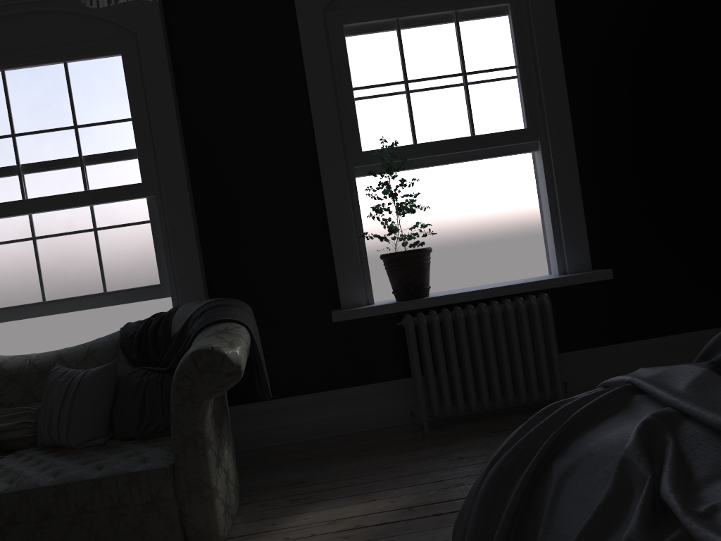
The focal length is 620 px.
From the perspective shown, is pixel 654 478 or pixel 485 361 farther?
pixel 485 361

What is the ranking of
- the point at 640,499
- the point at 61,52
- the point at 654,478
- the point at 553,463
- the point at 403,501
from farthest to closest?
the point at 61,52 → the point at 403,501 → the point at 553,463 → the point at 654,478 → the point at 640,499

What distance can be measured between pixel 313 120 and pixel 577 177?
6.36 feet

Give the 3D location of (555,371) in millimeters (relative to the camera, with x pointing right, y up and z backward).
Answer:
(1340, -610, -4298)

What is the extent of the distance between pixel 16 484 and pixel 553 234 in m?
3.66

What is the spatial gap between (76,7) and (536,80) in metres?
3.27

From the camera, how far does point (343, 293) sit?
443 centimetres

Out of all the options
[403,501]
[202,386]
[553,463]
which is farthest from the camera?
[403,501]

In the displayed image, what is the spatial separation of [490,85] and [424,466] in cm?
271

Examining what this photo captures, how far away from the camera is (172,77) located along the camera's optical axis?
4.39 meters

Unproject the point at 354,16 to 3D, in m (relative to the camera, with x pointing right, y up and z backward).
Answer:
(-0.04, 1.89, -4.42)

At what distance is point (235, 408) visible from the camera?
4.54 m

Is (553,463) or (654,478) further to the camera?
(553,463)

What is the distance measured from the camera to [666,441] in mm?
1531

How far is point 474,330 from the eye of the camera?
4.24 m

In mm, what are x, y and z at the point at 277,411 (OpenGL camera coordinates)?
(-607, -936, -4541)

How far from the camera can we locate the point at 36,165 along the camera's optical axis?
14.3 feet

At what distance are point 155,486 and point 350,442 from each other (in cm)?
170

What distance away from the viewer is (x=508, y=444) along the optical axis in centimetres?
213

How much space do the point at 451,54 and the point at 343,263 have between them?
1694 millimetres

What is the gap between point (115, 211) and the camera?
4.44m

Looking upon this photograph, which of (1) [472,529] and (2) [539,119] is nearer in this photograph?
(1) [472,529]

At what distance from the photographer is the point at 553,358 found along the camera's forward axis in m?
4.29
